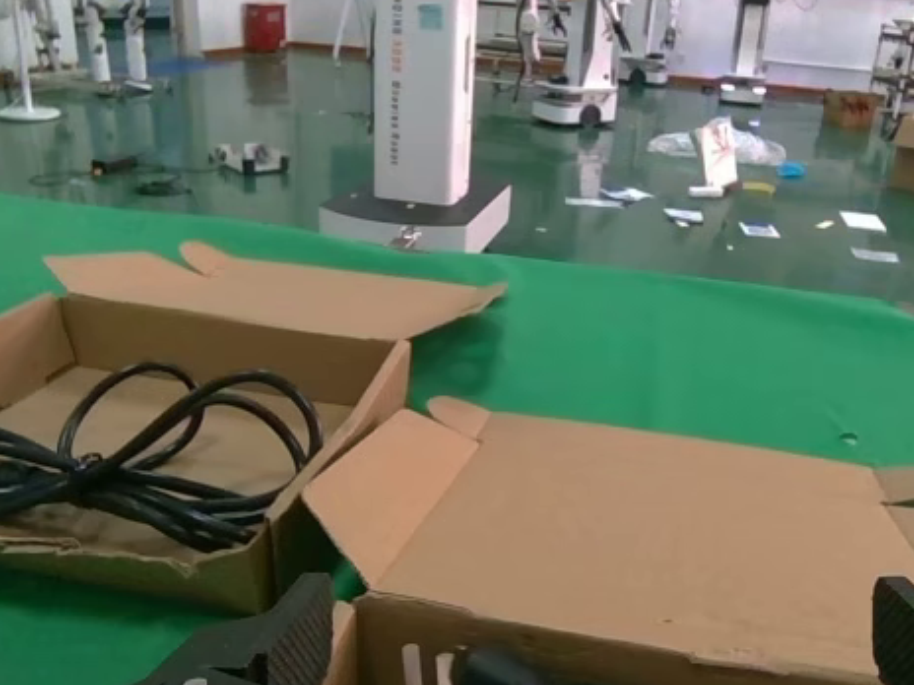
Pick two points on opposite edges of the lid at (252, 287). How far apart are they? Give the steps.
Actual span ≈ 30.8 cm
Edge pixels: (48, 259), (464, 316)
Apparent span = √((464 − 48)² + (316 − 259)²) = 420 px
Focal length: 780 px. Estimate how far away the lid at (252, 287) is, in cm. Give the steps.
Depth = focal length × actual span / apparent span = 780 × 30.8 / 420 = 57.2 cm
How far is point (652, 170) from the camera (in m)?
4.579
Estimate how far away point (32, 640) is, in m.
0.317
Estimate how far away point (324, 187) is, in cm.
382.5
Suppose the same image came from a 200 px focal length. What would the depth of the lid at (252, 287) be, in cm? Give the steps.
Depth = focal length × actual span / apparent span = 200 × 30.8 / 420 = 14.7 cm
